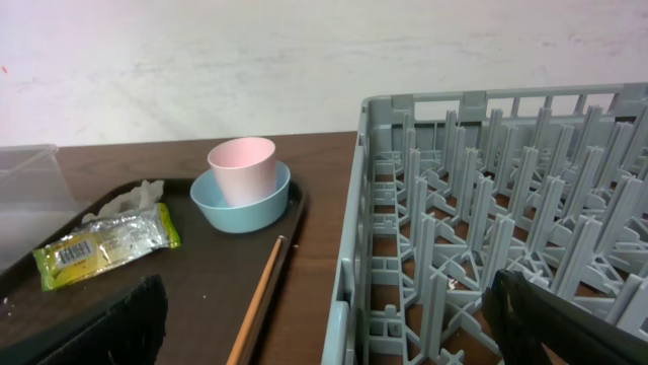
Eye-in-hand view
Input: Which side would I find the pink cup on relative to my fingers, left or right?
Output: Left.
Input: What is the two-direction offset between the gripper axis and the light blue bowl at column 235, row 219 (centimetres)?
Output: Left by 9.5 cm; down by 11.6 cm.
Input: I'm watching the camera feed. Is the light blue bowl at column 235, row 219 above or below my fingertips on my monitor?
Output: Above.
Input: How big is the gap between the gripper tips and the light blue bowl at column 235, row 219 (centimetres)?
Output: 28.1 cm.
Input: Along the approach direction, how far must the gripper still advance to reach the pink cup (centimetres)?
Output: 24.2 cm.
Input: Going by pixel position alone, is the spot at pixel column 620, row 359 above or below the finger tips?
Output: Below.
